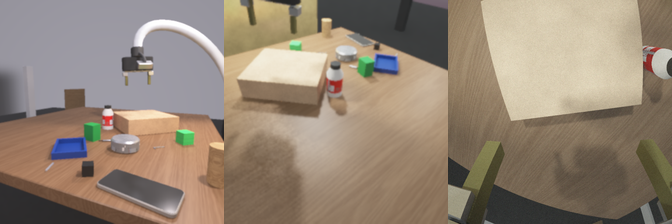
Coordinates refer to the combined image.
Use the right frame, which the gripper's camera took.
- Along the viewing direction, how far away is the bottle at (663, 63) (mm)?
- About 157 millimeters from the camera.
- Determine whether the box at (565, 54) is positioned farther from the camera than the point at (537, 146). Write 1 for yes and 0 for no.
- 0
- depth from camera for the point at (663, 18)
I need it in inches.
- 7.3 inches from the camera.
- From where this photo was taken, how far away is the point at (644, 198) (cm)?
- Approximately 47.6 centimeters.
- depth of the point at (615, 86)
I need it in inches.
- The point at (615, 86) sits about 7.8 inches away.
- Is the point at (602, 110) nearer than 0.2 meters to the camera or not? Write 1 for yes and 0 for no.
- 0
